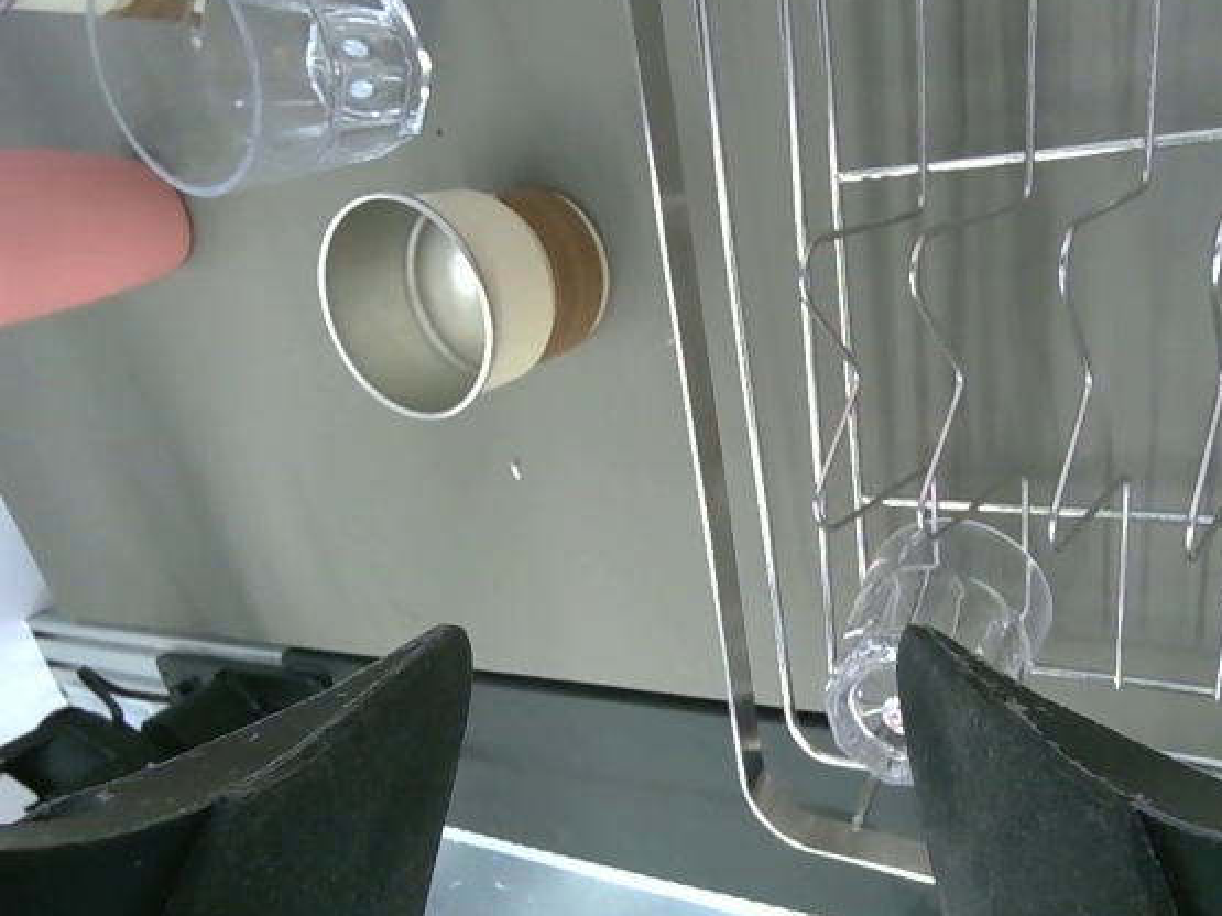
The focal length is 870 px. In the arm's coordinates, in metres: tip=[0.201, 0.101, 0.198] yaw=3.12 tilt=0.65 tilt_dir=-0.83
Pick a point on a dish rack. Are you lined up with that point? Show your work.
Dish rack: pixel (1016, 131)
Where the gripper would land, going straight down: (938, 386)
Gap right in the image ≈ 0.015 m
Gap up in the image ≈ 0.083 m
Image right, in the arm's axes = (cos(yaw), sin(yaw)) = (cos(3.12), sin(3.12)) = (-1.000, 0.022)
Image up, in the arm's axes = (-sin(yaw), cos(yaw)) = (-0.022, -1.000)
Move = gap right × image right + gap up × image up = 0.015 × (-1.000, 0.022) + 0.083 × (-0.022, -1.000) = (-0.017, -0.083) m
New position = tip + move = (0.201, 0.101) + (-0.017, -0.083) = (0.184, 0.018) m
Length of the move = √((-0.017)² + (-0.083)²) = 0.085 m
Lined up (within 0.02 m)? 0.085 ≥ 0.02, so no
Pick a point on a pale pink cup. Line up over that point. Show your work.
Pale pink cup: pixel (95, 227)
Where the gripper would land, going straight down: (938, 386)
Gap right in the image ≈ -0.384 m
Gap up in the image ≈ 0.039 m
Image right, in the arm's axes = (cos(yaw), sin(yaw)) = (cos(3.12), sin(3.12)) = (-1.000, 0.022)
Image up, in the arm's axes = (-sin(yaw), cos(yaw)) = (-0.022, -1.000)
Move = gap right × image right + gap up × image up = -0.384 × (-1.000, 0.022) + 0.039 × (-0.022, -1.000) = (0.383, -0.047) m
New position = tip + move = (0.201, 0.101) + (0.383, -0.047) = (0.584, 0.054) m
Length of the move = √(0.383² + (-0.047)²) = 0.386 m
Lined up before moving (within 0.02 m)? 0.386 ≥ 0.02, so no
